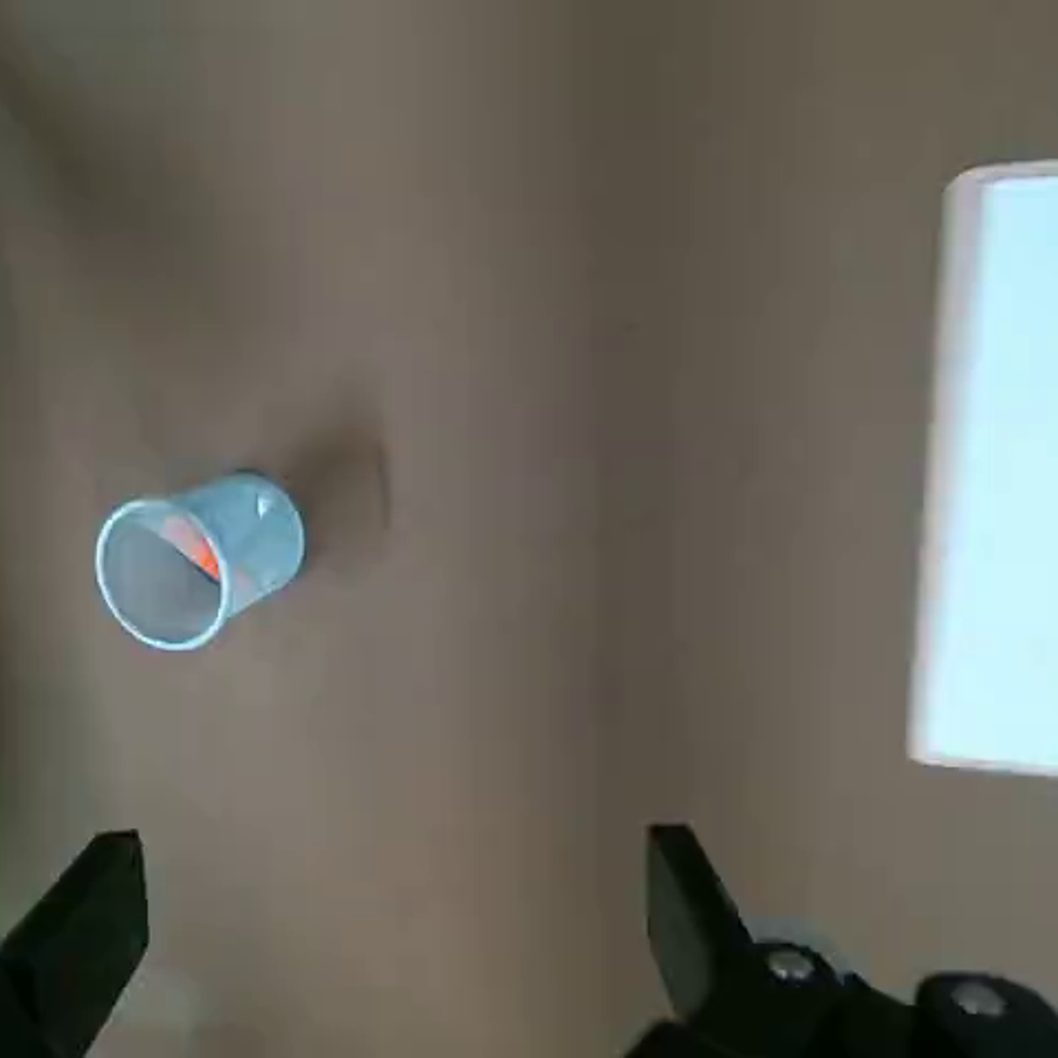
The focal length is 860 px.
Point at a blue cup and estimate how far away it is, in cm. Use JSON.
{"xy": [186, 560], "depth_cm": 54.6}
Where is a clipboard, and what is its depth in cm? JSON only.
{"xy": [1032, 660], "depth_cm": 44.2}
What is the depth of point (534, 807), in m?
0.56
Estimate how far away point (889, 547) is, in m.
0.45
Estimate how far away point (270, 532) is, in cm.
52.6
